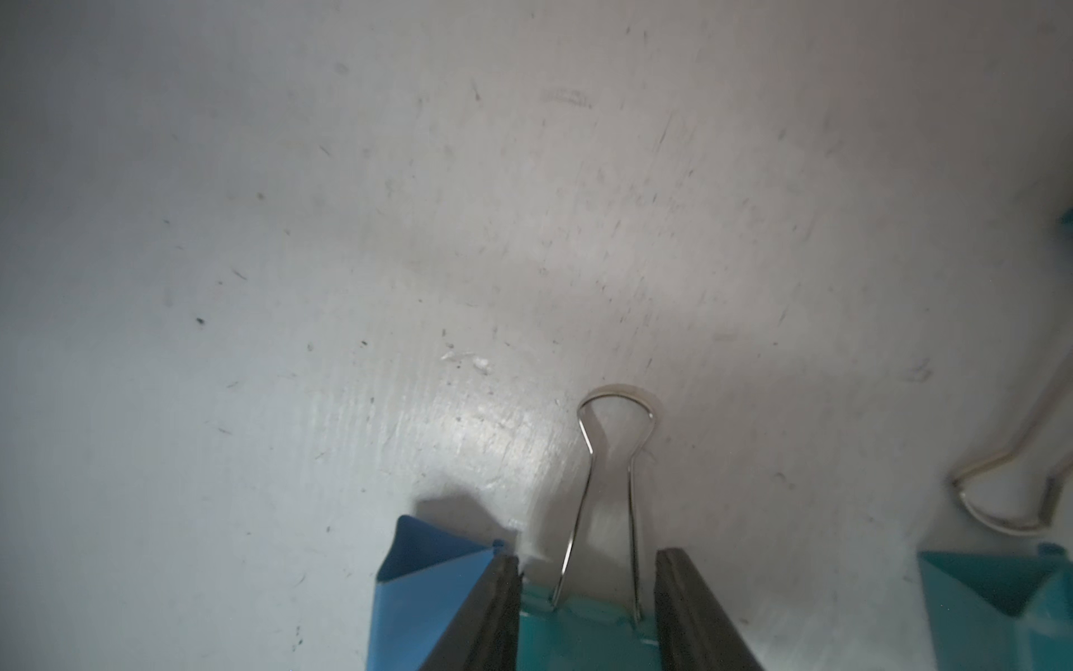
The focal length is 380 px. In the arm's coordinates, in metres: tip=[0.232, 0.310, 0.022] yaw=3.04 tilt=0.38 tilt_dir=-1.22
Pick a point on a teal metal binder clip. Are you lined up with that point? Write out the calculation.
Teal metal binder clip: pixel (585, 629)
Spot straight below the gripper: (573, 541)
Offset right in the picture ≈ 0.005 m
Offset up in the picture ≈ -0.017 m
Picture right, in the arm's axes = (cos(yaw), sin(yaw)) = (cos(3.04), sin(3.04)) = (-0.995, 0.101)
Picture up, in the arm's axes = (-sin(yaw), cos(yaw)) = (-0.101, -0.995)
Move = offset right × picture right + offset up × picture up = 0.005 × (-0.995, 0.101) + (-0.017) × (-0.101, -0.995) = (-0.003, 0.017) m
New position = tip + move = (0.232, 0.310) + (-0.003, 0.017) = (0.229, 0.327) m
Length of the move = √((-0.003)² + 0.017²) = 0.017 m
Lined up (within 0.02 m)? 0.017 < 0.02, so yes
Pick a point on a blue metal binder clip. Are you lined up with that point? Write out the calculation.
Blue metal binder clip: pixel (428, 567)
Spot straight below the gripper: (573, 541)
Offset right in the picture ≈ -0.034 m
Offset up in the picture ≈ -0.001 m
Picture right, in the arm's axes = (cos(yaw), sin(yaw)) = (cos(3.04), sin(3.04)) = (-0.995, 0.101)
Picture up, in the arm's axes = (-sin(yaw), cos(yaw)) = (-0.101, -0.995)
Move = offset right × picture right + offset up × picture up = -0.034 × (-0.995, 0.101) + (-0.001) × (-0.101, -0.995) = (0.034, -0.002) m
New position = tip + move = (0.232, 0.310) + (0.034, -0.002) = (0.266, 0.308) m
Length of the move = √(0.034² + (-0.002)²) = 0.034 m
Lined up (within 0.02 m)? 0.034 ≥ 0.02, so no
